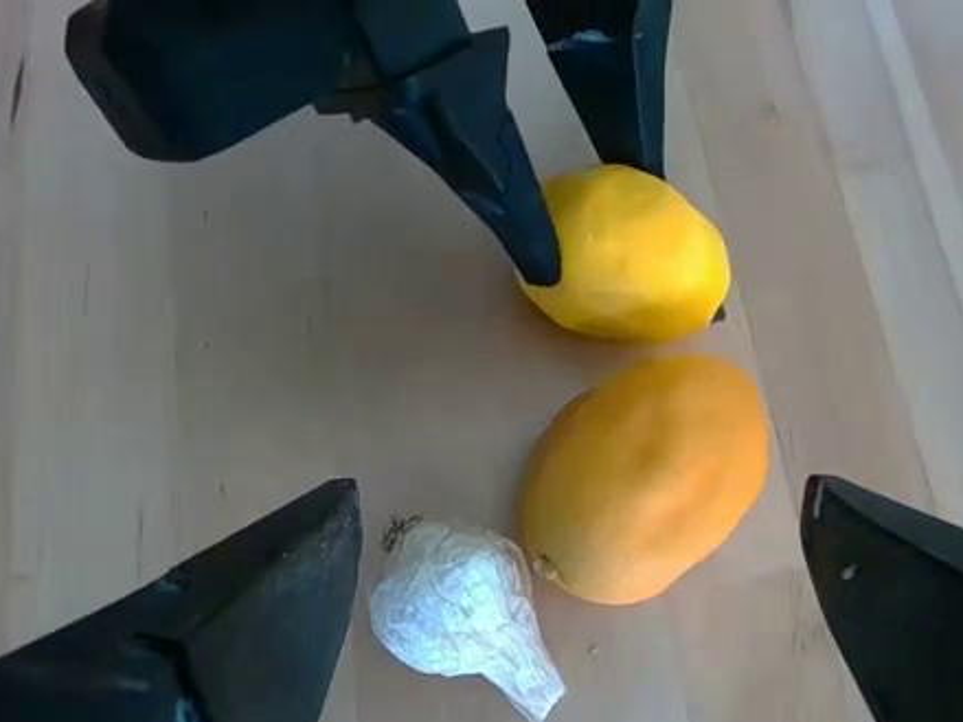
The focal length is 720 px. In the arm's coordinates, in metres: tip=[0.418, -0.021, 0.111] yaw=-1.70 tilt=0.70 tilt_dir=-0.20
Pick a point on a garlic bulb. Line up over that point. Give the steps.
Garlic bulb: at (463, 615)
Going straight down, the gripper lands at: (530, 567)
Error right in the picture ≈ -0.017 m
Error up in the picture ≈ -0.011 m
Picture right, in the arm's axes = (cos(yaw), sin(yaw)) = (cos(-1.70), sin(-1.70)) = (-0.129, -0.992)
Picture up, in the arm's axes = (-sin(yaw), cos(yaw)) = (0.992, -0.129)
Move = error right × picture right + error up × picture up = -0.017 × (-0.129, -0.992) + (-0.011) × (0.992, -0.129) = (-0.009, 0.018) m
New position = tip + move = (0.418, -0.021) + (-0.009, 0.018) = (0.409, -0.003) m
Distance to move = √((-0.009)² + 0.018²) = 0.02012 m
Lined up to begin with (within 0.02 m)? 0.02012 ≥ 0.02, so no
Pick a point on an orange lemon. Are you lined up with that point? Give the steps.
Orange lemon: at (646, 477)
Going straight down, the gripper lands at: (530, 567)
Error right in the picture ≈ 0.027 m
Error up in the picture ≈ 0.020 m
Picture right, in the arm's axes = (cos(yaw), sin(yaw)) = (cos(-1.70), sin(-1.70)) = (-0.129, -0.992)
Picture up, in the arm's axes = (-sin(yaw), cos(yaw)) = (0.992, -0.129)
Move = error right × picture right + error up × picture up = 0.027 × (-0.129, -0.992) + 0.020 × (0.992, -0.129) = (0.016, -0.029) m
New position = tip + move = (0.418, -0.021) + (0.016, -0.029) = (0.434, -0.050) m
Distance to move = √(0.016² + (-0.029)²) = 0.033 m
Lined up (within 0.02 m)? 0.033 ≥ 0.02, so no
